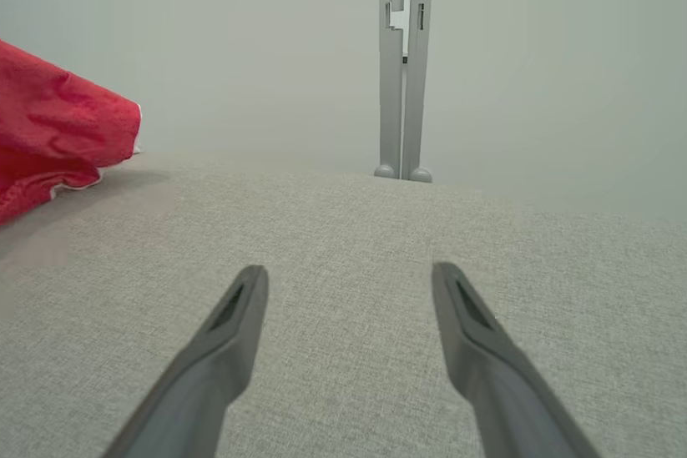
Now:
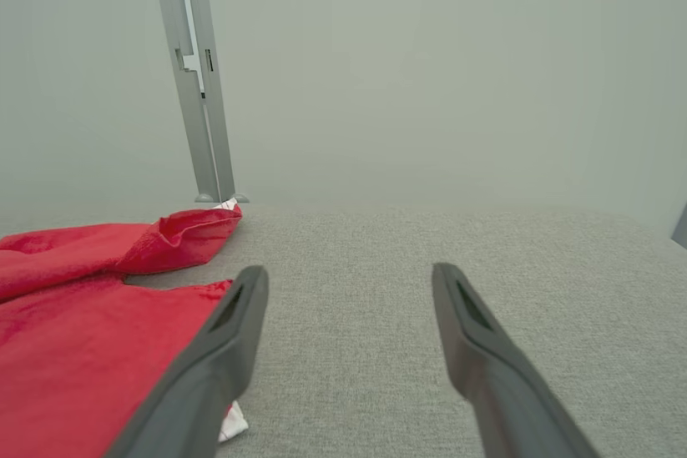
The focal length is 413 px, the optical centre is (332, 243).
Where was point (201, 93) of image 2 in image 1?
[403, 57]
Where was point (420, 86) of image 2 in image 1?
out of view
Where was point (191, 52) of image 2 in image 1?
[401, 6]
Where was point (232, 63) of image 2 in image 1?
[446, 22]
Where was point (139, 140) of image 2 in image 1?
[330, 103]
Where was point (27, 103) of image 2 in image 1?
[231, 59]
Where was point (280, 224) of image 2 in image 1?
[520, 226]
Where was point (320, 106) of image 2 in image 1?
[542, 77]
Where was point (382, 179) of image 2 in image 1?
[603, 173]
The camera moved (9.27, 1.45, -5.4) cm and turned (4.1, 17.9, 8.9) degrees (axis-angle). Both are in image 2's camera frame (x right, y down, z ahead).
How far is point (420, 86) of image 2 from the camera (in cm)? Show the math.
Match in image 1: out of view, so can't triangulate
Depth by eye ≈ 72.1 cm
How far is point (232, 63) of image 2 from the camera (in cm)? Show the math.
Match in image 1: (446, 22)
Lens distortion: small
With the camera's turn undone = (446, 22) rotated by (-4.1, -17.9, -8.9) degrees = (282, 59)
Disparity in x = 282 - 232 = 50 px
Pixels from centre = 282 - 332 = -50 px
Depth = (focal length * move right - pixels from centre * move ahead) / disparity = (413 * 9.27 - (-50) * (-5.4)) / 50 = (3828.51 - 270) / 50 = 3558.51 / 50 = 71.2 cm
